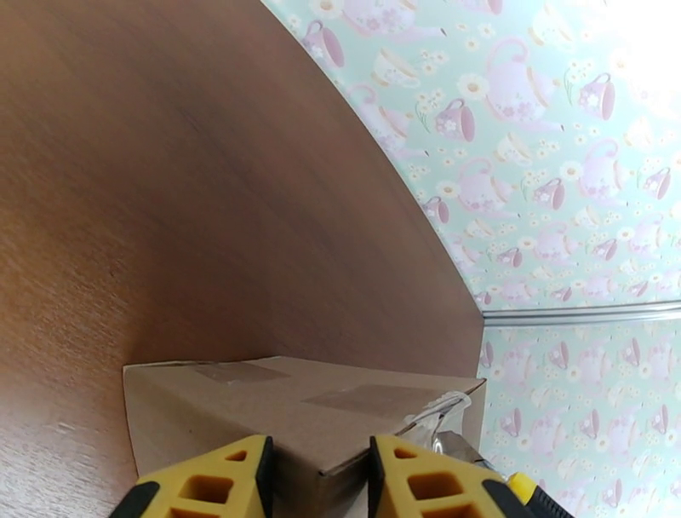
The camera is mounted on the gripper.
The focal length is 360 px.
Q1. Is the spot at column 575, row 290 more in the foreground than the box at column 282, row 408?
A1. No.

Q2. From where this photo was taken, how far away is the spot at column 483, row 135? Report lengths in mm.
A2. Approximately 406 millimetres.

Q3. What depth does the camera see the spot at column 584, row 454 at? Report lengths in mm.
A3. About 515 millimetres from the camera.

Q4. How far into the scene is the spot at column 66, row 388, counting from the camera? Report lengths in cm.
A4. Around 15.4 centimetres.

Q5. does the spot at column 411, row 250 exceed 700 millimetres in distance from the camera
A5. No.

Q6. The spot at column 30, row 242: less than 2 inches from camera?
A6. No.

